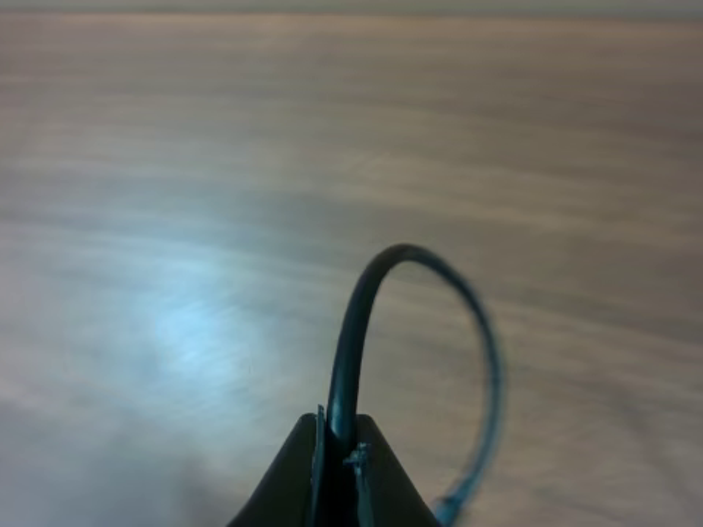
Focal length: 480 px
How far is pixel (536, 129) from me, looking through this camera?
Close to 33.0cm.
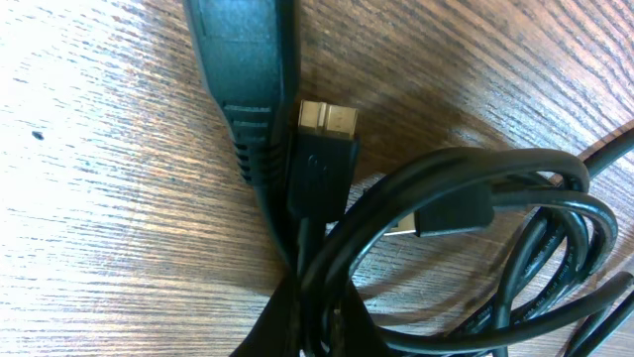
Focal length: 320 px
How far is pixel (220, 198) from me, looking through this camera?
Close to 7.7cm.
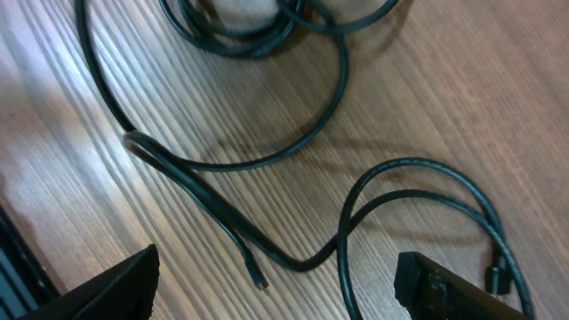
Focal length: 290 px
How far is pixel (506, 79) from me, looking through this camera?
Close to 18.5cm.
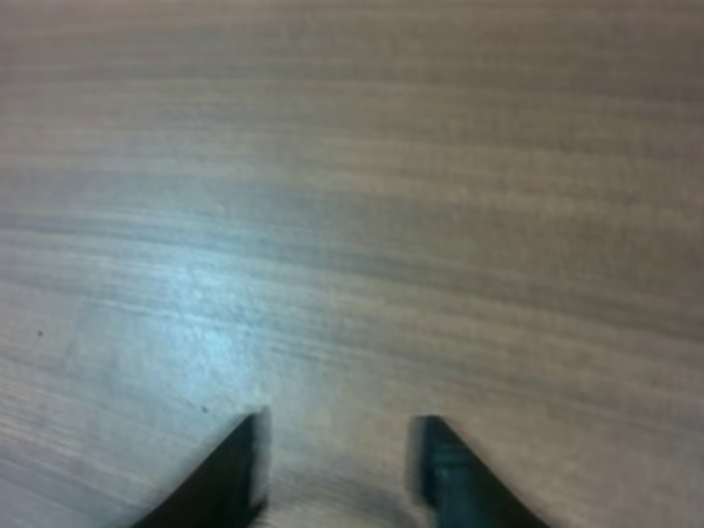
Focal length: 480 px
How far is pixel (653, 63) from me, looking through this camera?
Close to 27.1cm.
